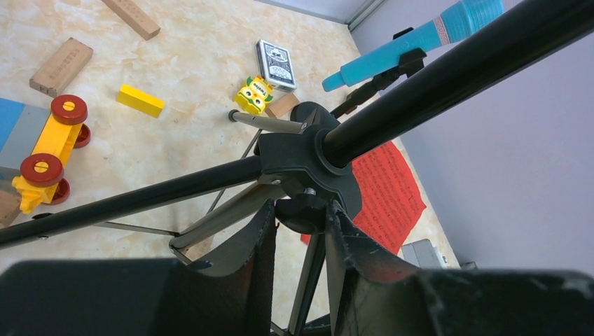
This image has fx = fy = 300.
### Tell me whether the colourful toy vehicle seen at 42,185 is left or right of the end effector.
left

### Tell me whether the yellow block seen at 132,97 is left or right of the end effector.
left

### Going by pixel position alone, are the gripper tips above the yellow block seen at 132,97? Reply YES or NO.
NO

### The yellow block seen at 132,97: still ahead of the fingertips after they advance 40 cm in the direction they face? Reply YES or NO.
NO

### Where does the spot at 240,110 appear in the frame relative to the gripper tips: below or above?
above

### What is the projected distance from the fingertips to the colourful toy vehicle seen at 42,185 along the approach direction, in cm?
6.7

